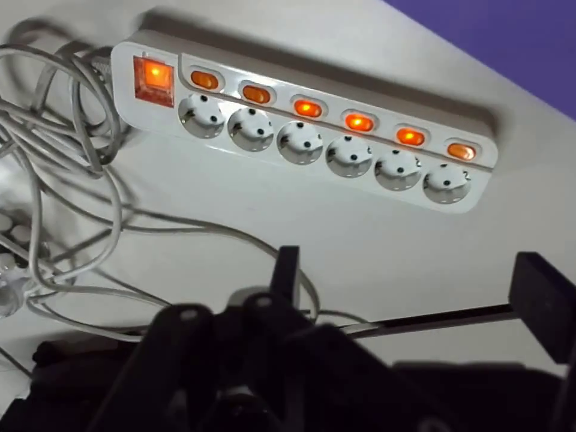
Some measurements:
How far is pixel [109, 69] from me, looking through this camera? A rough figure will do. -> 382 millimetres.
Depth of pixel [146, 290] from the viewer? A rough figure will do. -> 568 millimetres.
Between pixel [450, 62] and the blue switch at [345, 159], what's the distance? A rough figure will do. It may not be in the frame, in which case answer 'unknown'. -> unknown
Can you see a larger orange switch? Answer yes or no. -> Yes.
